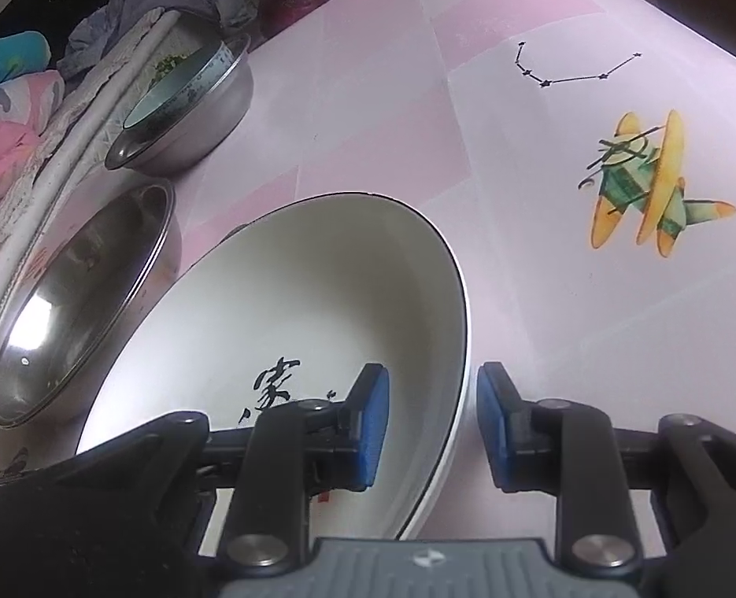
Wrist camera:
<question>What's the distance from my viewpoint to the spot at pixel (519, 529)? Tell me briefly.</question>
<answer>The spot at pixel (519, 529) has a depth from the camera of 130 millimetres.</answer>
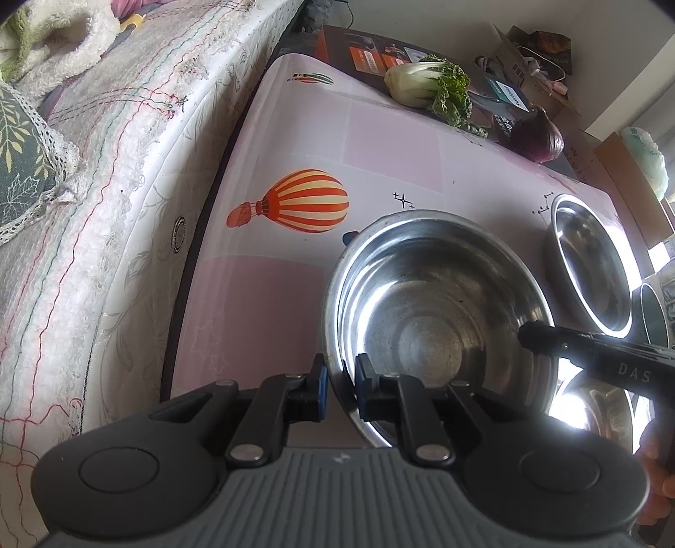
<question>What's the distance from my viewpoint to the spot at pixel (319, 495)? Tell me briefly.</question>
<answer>The spot at pixel (319, 495) has a depth from the camera of 47 millimetres.</answer>
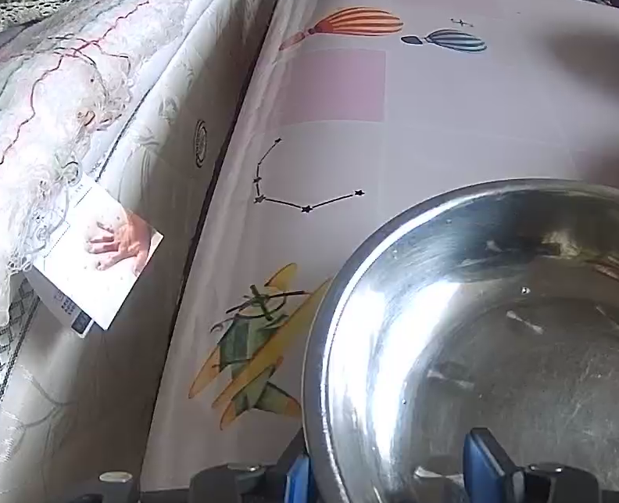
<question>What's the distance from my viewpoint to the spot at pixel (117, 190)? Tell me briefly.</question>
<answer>The spot at pixel (117, 190) has a depth from the camera of 330 millimetres.</answer>
